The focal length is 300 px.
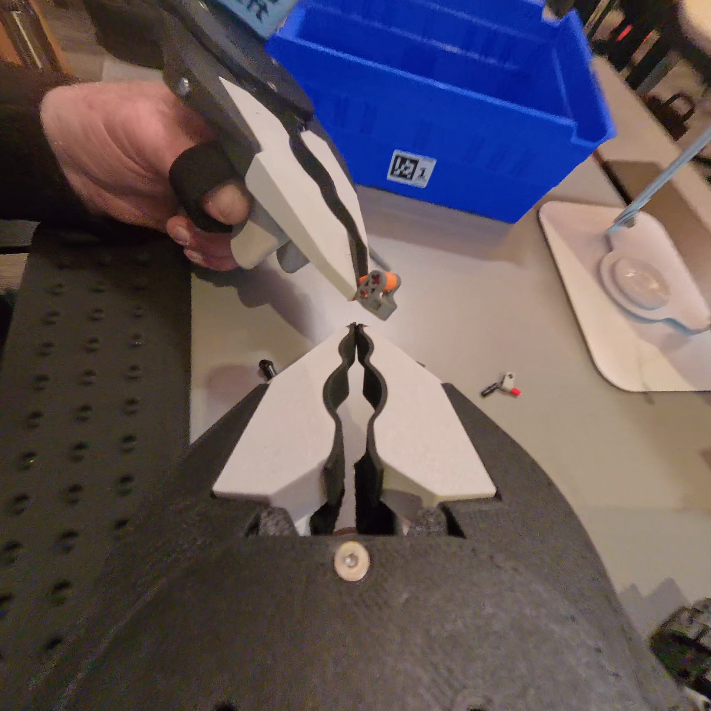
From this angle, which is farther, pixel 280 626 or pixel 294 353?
pixel 294 353

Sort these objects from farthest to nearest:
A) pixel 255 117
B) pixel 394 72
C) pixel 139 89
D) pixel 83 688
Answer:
pixel 394 72
pixel 139 89
pixel 255 117
pixel 83 688

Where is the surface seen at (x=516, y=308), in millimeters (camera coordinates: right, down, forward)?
(152, -45, 282)

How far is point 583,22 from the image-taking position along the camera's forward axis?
0.677 m

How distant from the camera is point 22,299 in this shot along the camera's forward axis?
0.190 meters

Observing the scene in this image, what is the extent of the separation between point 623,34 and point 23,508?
3.570 m

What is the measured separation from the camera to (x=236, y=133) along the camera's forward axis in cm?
11.4

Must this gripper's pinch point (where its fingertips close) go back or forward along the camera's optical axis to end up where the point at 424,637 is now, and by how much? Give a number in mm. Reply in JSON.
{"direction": "back", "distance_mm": 111}

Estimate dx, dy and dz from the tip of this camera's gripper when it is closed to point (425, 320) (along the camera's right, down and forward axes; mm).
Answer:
(60, -16, 108)

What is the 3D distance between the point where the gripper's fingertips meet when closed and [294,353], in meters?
0.091

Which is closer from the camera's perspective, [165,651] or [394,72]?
[165,651]

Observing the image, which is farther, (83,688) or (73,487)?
(73,487)

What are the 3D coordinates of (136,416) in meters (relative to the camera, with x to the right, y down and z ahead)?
(-0.130, 0.036, 0.176)

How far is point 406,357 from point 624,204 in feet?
1.507

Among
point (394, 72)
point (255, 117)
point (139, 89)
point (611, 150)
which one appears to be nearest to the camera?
point (255, 117)

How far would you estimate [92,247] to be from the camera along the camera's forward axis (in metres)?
0.212

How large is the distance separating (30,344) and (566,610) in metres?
0.269

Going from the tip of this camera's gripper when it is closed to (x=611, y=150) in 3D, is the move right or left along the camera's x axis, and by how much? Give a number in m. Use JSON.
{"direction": "right", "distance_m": 0.360}

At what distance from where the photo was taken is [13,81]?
15.7 centimetres

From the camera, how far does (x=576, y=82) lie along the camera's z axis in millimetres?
279

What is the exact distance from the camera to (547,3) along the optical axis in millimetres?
1980

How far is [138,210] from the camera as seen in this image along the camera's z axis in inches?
7.41

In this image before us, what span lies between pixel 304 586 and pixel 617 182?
1.852 ft

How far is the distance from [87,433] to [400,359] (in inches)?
7.22

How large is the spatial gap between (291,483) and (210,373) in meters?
0.173

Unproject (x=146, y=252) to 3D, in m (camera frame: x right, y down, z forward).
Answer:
(-0.154, -0.076, 0.219)

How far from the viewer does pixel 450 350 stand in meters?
0.253
